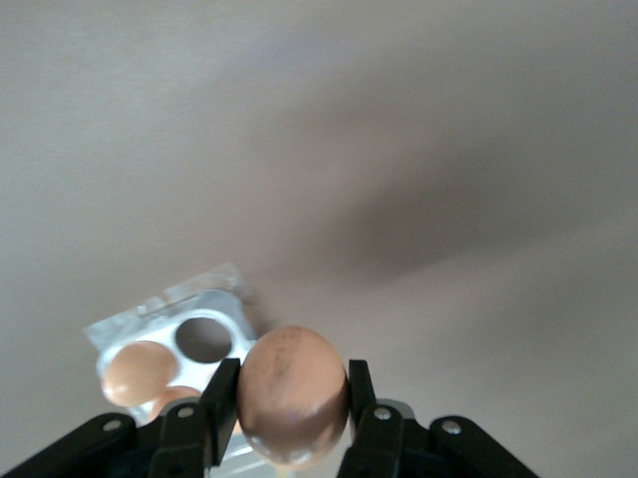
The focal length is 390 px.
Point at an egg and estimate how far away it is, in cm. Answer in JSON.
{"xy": [138, 373], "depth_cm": 25.2}
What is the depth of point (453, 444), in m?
0.10
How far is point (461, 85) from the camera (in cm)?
23.7
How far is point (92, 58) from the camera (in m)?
0.23
